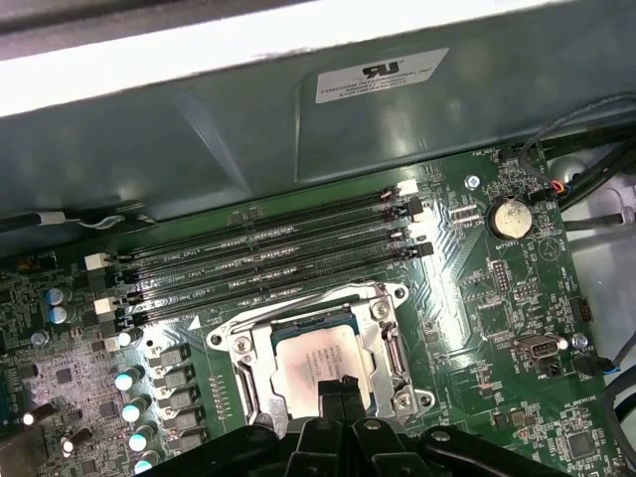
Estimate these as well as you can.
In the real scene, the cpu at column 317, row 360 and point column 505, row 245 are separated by 11 cm, point to point.
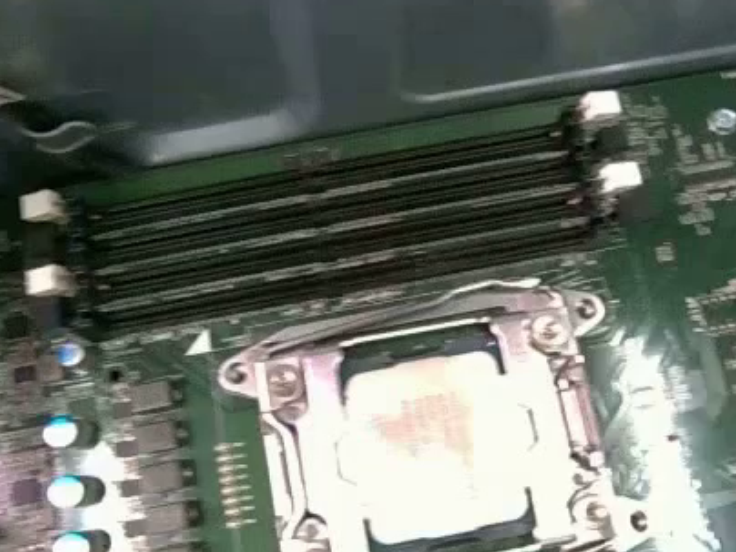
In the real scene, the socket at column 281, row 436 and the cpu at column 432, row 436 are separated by 4 cm, point to point.
